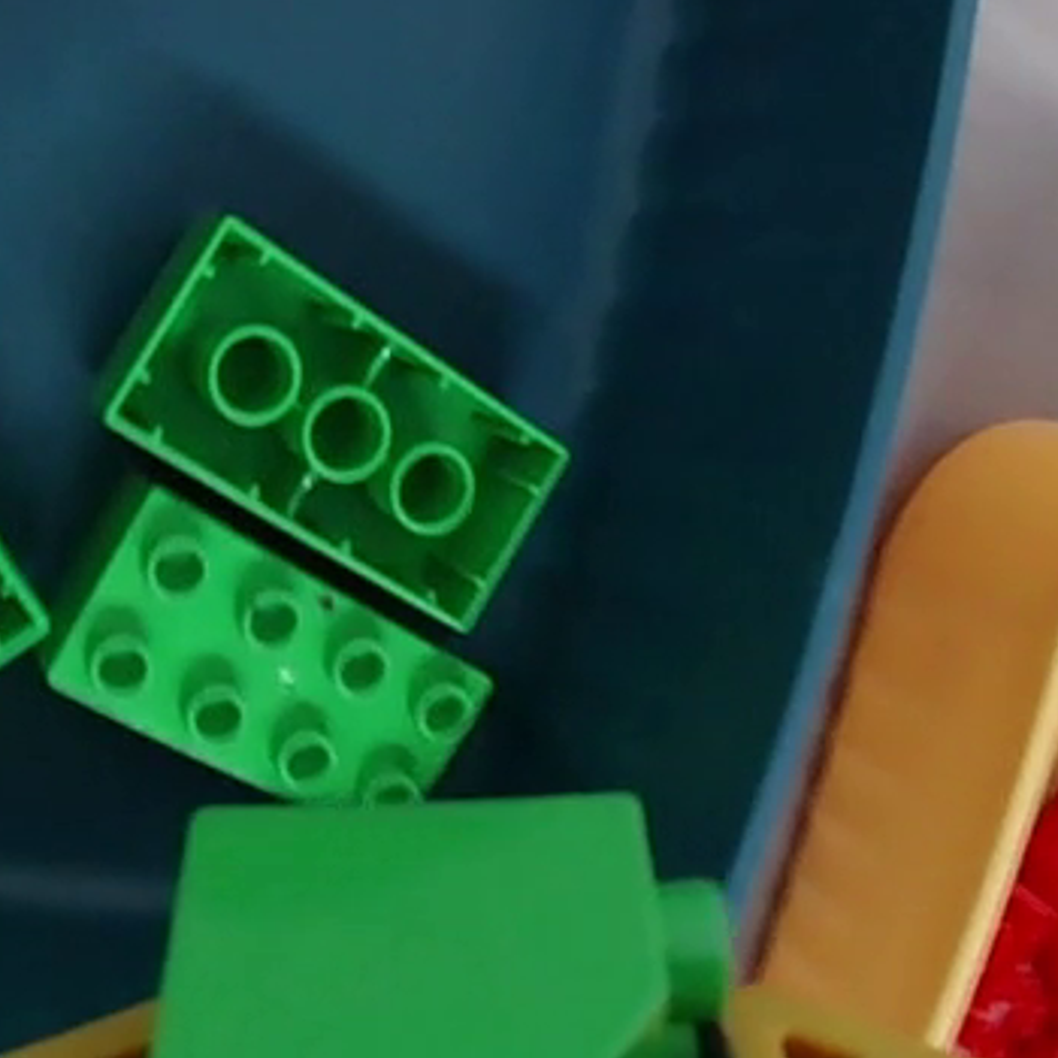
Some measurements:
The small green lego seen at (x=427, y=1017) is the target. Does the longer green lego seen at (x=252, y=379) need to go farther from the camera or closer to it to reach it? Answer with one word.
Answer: closer
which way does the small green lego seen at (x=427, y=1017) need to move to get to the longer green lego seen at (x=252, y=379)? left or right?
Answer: left
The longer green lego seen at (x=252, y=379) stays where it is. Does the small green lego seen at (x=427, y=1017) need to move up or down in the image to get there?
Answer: up
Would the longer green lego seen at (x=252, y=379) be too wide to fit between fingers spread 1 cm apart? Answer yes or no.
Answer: yes
